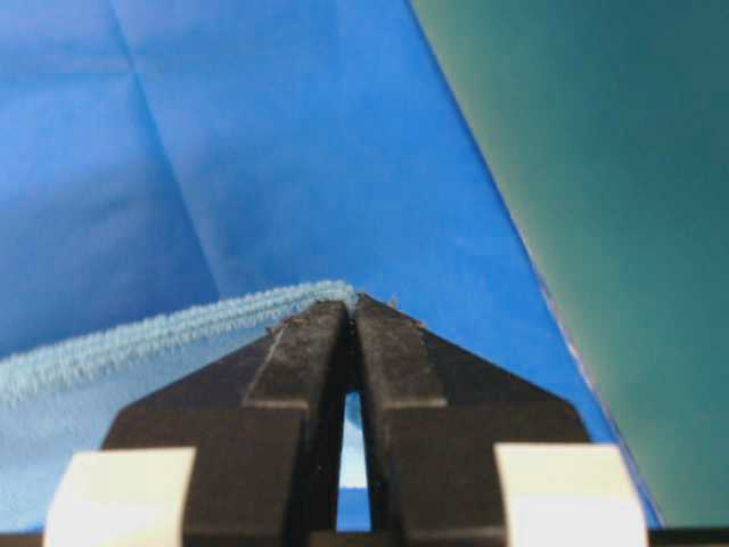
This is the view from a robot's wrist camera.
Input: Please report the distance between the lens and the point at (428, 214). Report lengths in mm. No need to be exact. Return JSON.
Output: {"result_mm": 388}
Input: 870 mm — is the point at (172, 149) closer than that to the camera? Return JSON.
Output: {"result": true}
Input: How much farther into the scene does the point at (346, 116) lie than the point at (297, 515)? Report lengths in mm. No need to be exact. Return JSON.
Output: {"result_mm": 319}
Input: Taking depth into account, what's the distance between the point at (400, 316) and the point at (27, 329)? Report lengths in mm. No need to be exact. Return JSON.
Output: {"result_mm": 256}
